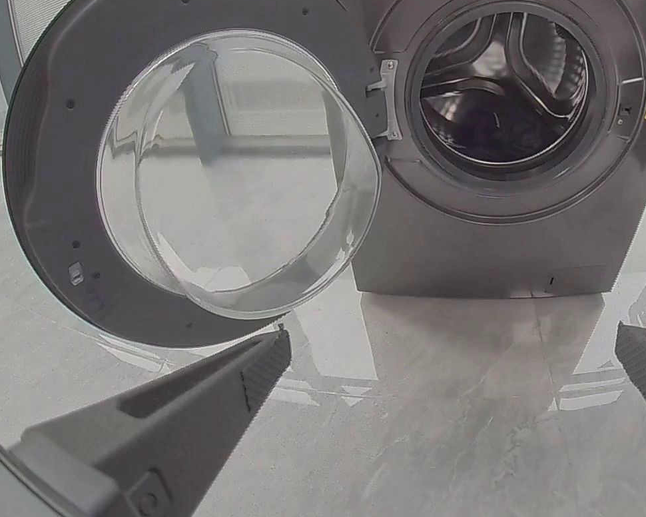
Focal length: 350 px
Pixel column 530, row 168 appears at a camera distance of 0.518 meters.
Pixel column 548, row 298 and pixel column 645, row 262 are 0.320 meters apart.
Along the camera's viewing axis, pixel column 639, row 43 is 0.277 meters out.
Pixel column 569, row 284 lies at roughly 0.635 meters from the camera.
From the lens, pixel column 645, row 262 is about 0.655 meters away.
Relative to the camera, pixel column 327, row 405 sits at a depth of 0.663 meters.
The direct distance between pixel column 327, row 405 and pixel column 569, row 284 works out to 0.550 meters.
